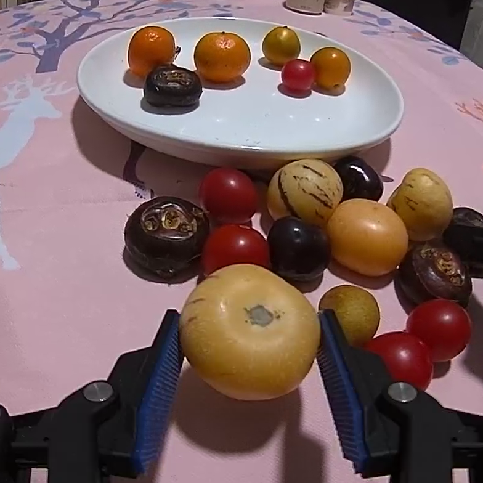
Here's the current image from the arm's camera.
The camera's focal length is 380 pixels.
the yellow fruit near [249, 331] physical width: 0.042 metres.
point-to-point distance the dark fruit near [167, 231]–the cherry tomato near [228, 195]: 0.038 metres.
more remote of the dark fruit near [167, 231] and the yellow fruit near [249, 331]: The dark fruit.
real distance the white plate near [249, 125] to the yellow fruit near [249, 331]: 0.190 metres.
